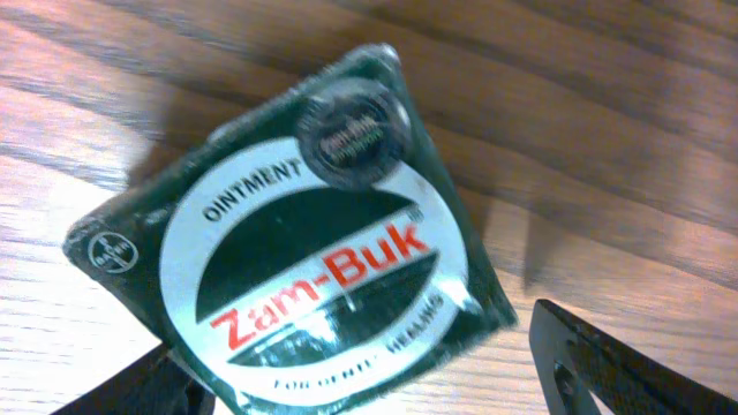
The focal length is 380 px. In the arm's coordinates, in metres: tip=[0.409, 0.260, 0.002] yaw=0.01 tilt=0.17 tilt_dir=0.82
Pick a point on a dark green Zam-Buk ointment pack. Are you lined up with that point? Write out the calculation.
Dark green Zam-Buk ointment pack: at (291, 255)
Going straight down, the gripper lands at: (364, 343)
Gap right in the image: about -0.015 m
Gap up in the image: about 0.033 m
Image right, in the arm's axes = (cos(yaw), sin(yaw)) = (cos(0.01), sin(0.01)) = (1.000, 0.010)
Image up, in the arm's axes = (-sin(yaw), cos(yaw)) = (-0.010, 1.000)
Move = gap right * image right + gap up * image up = -0.015 * (1.000, 0.010) + 0.033 * (-0.010, 1.000) = (-0.015, 0.033) m
Target = tip + move = (0.409, 0.260) + (-0.015, 0.033) = (0.394, 0.293) m
Distance to move = sqrt((-0.015)^2 + 0.033^2) = 0.036 m
Lined up (within 0.02 m)? 0.036 >= 0.02, so no
